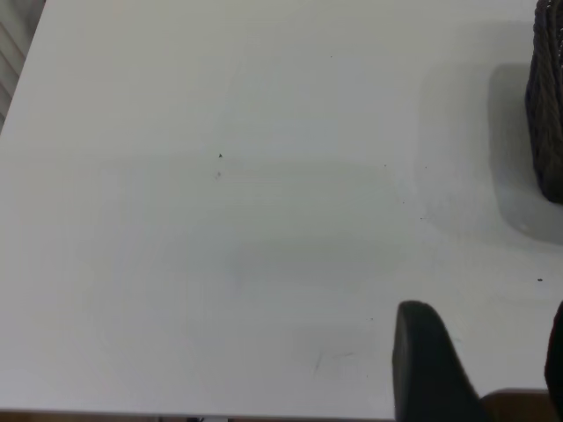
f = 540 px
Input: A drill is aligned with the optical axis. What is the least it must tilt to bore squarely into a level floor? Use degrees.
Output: 27°.
